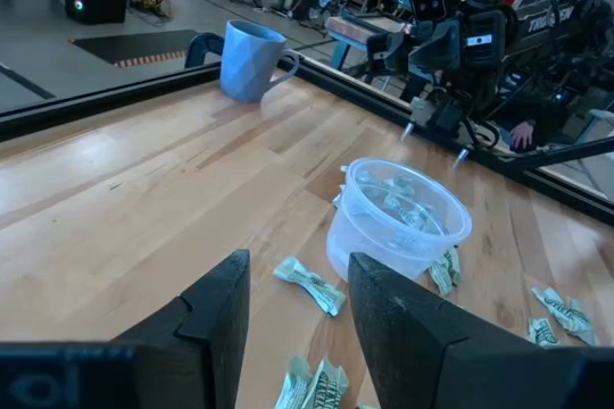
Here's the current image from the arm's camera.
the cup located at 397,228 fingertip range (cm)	19.6
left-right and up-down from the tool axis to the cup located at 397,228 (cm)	right: 8.7 and down: 5.7
